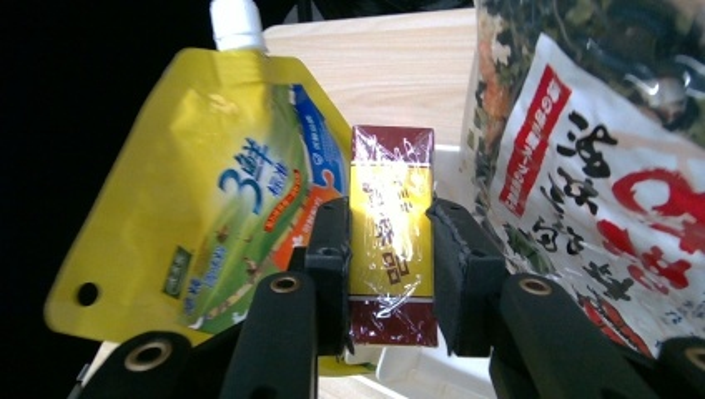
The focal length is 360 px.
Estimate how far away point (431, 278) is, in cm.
9.4
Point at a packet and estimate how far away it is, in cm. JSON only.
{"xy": [389, 295], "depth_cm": 9.5}
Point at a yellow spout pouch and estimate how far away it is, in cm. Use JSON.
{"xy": [231, 167], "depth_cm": 14.8}
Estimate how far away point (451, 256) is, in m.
0.081
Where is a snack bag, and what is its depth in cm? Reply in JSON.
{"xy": [584, 153], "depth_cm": 10.2}
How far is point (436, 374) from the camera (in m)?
0.245
